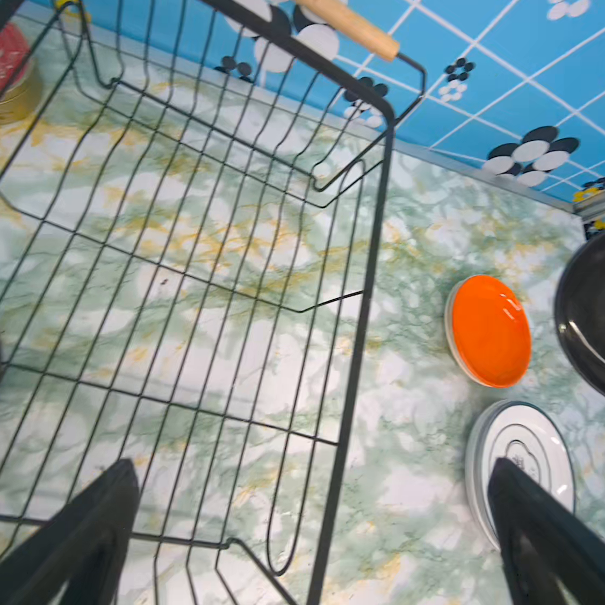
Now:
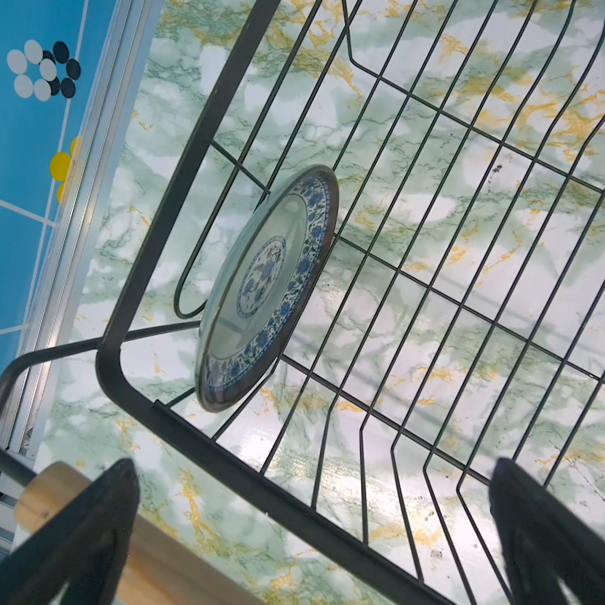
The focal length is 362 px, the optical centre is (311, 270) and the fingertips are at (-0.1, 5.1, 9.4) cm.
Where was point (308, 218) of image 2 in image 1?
out of view
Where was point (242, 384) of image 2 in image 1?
out of view
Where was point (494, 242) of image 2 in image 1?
[162, 339]
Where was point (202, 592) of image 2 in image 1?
out of view
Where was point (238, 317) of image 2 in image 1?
out of view
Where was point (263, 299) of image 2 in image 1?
out of view
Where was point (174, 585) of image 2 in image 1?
out of view
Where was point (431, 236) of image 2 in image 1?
[113, 344]
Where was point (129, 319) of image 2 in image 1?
out of view
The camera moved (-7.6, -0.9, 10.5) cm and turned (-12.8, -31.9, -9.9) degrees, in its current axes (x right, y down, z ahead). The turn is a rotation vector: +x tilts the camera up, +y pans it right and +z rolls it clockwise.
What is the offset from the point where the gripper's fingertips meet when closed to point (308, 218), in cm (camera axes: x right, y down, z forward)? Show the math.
Match in image 1: out of view, so can't triangulate
Depth ≈ 25.2 cm
Right of the camera ≈ -0.2 cm
Down from the camera ≈ -3.4 cm
Offset = (right, down, depth) - fingertips = (-0.2, -3.4, 25.2) - (-0.1, 5.1, 9.4) = (-0.1, -8.5, 15.8) cm
Between the fingers? no
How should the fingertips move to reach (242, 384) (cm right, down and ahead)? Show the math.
Match in image 1: out of view, so can't triangulate
Depth ≈ 24.8 cm
Right of the camera ≈ -4.7 cm
Down from the camera ≈ 7.3 cm
Offset = (right, down, depth) - fingertips = (-4.7, 7.3, 24.8) - (-0.1, 5.1, 9.4) = (-4.6, 2.2, 15.4) cm
Between the fingers? no
